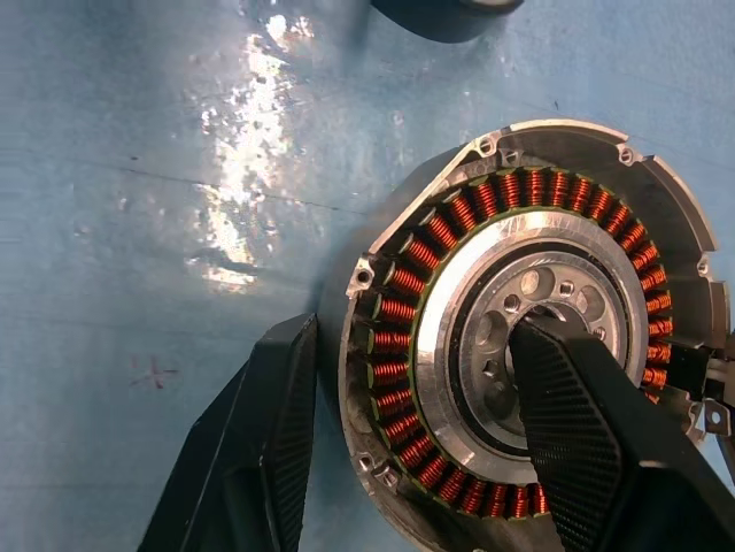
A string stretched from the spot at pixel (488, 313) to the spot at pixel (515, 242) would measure 1.8 centimeters.
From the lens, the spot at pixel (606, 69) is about 15.7 centimeters away.
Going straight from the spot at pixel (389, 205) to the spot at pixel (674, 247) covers 8.0 centimeters.
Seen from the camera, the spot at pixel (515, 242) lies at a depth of 10.4 centimeters.
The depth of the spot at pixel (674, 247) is 12.1 centimeters.
